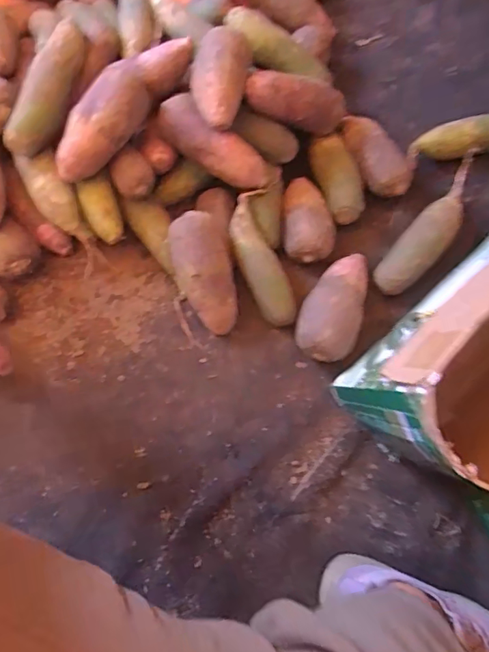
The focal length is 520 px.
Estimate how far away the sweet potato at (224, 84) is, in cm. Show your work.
Endpoints: (235, 30), (210, 126)
Real span ≈ 13.2 cm
Span in the image = √((235 − 210)² + (126 − 30)²) = 99 px
Depth = focal length × real span / span in the image = 520 × 13.2 / 99 = 69.3 cm
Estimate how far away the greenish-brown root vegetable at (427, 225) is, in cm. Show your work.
Endpoints: (473, 155), (373, 280)
Real span ≈ 23.8 cm
Span in the image = √((473 − 373)² + (280 − 155)²) = 160 px
Depth = focal length × real span / span in the image = 520 × 23.8 / 160 = 77.3 cm
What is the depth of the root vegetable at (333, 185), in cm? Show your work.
Endpoints: (315, 137), (354, 222)
Real span ≈ 14.2 cm
Span in the image = √((354 − 315)² + (222 − 137)²) = 94 px
Depth = focal length × real span / span in the image = 520 × 14.2 / 94 = 78.6 cm
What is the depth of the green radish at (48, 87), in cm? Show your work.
Endpoints: (71, 19), (18, 155)
Real span ≈ 20.0 cm
Span in the image = √((71 − 18)² + (155 − 19)²) = 146 px
Depth = focal length × real span / span in the image = 520 × 20.0 / 146 = 71.2 cm
